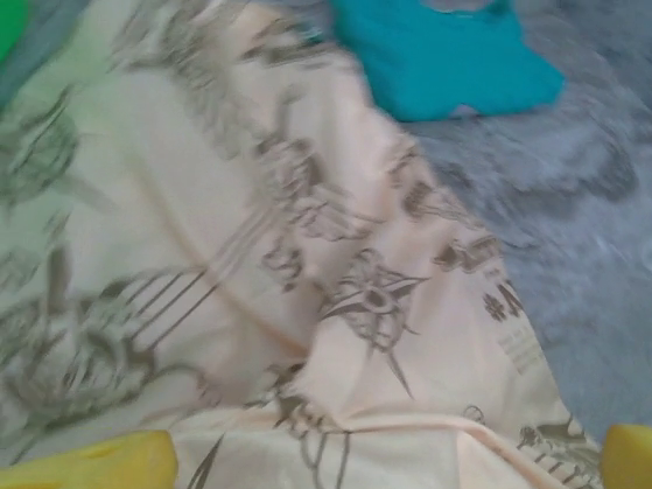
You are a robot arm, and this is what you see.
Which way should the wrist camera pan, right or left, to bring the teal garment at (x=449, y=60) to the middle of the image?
Right
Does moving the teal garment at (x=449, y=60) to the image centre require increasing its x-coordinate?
No
